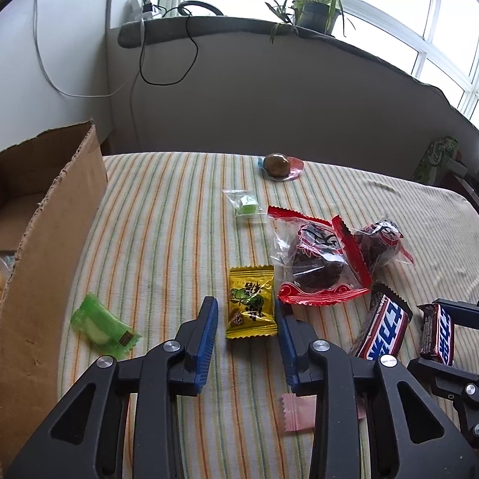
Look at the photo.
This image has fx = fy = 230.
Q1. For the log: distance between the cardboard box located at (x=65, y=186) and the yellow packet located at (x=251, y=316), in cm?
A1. 13.0cm

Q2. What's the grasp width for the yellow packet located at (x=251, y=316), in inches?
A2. 1.0in

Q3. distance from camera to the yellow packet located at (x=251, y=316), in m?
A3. 0.115m

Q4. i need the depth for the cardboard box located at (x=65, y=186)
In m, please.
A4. 0.097m

